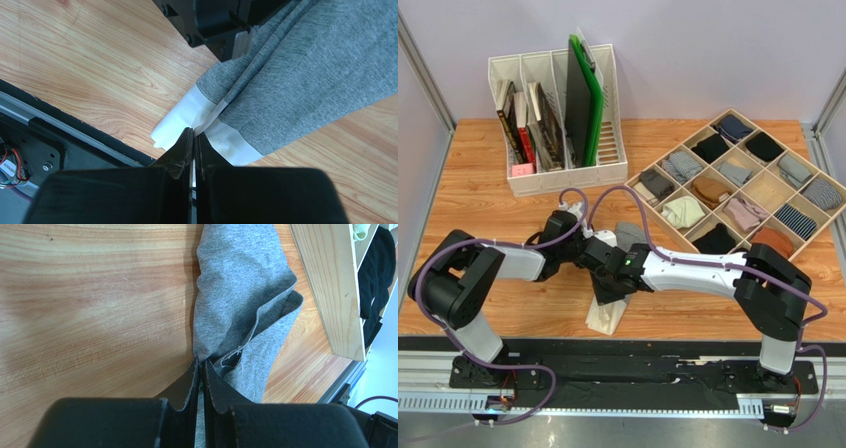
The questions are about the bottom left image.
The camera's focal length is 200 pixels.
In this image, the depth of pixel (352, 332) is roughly 29 centimetres.
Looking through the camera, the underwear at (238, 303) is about 15 centimetres away.
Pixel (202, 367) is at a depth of 14 centimetres.
